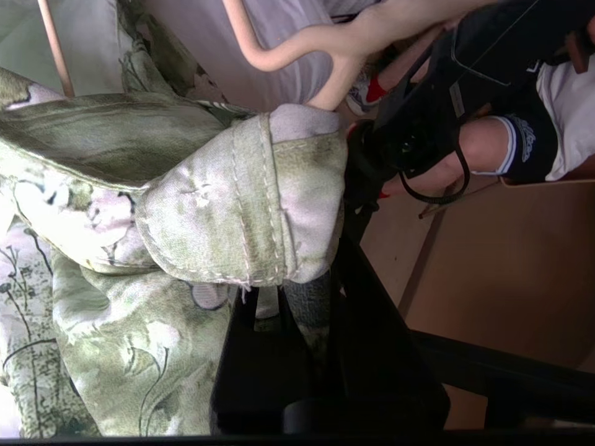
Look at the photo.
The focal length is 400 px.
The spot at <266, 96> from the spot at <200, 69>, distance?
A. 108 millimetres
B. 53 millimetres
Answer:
A
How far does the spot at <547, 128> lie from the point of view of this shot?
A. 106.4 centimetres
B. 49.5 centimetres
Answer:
A
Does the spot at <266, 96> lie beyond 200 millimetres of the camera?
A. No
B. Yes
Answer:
B
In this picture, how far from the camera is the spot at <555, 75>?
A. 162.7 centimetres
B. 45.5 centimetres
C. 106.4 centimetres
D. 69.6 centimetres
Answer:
C
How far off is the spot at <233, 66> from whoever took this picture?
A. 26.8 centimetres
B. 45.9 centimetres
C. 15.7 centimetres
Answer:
B
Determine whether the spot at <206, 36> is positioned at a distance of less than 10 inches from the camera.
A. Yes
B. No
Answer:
B
